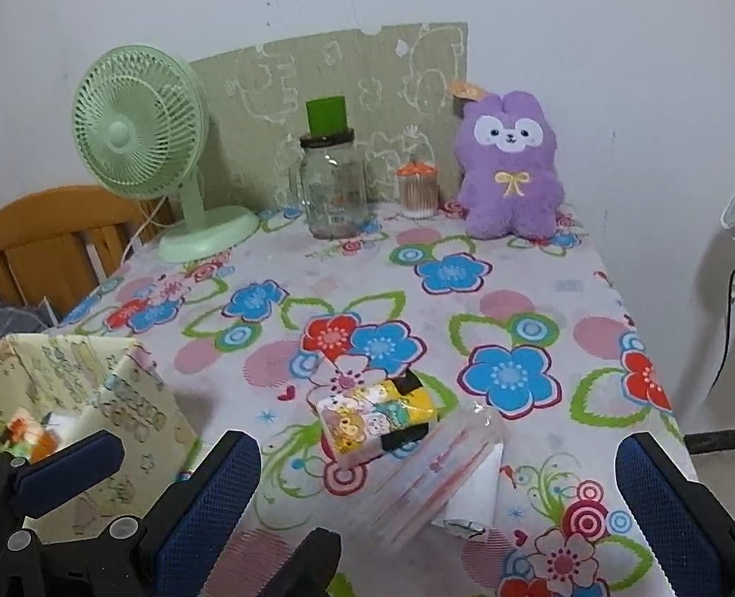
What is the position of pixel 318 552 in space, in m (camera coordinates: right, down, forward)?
(-0.015, 0.067, 0.101)

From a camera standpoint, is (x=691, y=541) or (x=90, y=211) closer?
(x=691, y=541)

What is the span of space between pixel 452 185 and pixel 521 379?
0.418 m

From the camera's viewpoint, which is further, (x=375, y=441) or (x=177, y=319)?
(x=177, y=319)

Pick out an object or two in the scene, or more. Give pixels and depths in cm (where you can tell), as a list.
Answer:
- clear plastic pouch (432, 480)
- cartoon tissue pack (374, 410): 27.5 cm
- glass jar (334, 190)
- purple plush rabbit (510, 169): 49.8 cm
- green desk fan (142, 141): 46.5 cm
- flowered tablecloth (510, 310): 39.3 cm

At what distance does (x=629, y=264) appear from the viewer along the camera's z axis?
0.651 m

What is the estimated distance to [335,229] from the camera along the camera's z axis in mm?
573

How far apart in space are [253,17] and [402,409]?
0.629m

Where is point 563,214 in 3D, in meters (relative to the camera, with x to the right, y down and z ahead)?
(0.280, -0.125, 0.571)

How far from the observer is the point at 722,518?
0.182ft

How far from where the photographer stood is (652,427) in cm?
24.6

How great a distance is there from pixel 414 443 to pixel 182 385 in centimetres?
21.9

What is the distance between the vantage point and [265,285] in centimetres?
49.6

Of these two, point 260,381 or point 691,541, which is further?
point 260,381

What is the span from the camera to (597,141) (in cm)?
56.2

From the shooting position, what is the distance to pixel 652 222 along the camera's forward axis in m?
0.603

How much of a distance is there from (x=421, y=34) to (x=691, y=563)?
2.148ft

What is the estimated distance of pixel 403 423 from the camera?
10.56 inches
